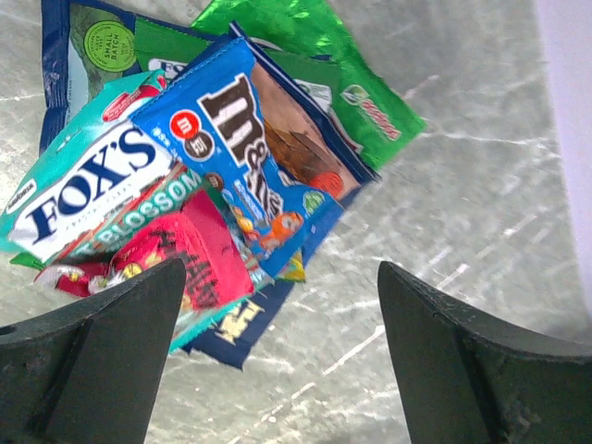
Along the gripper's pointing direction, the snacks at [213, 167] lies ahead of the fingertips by 5 cm.
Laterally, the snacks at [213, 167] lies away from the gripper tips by 4 cm to the left.
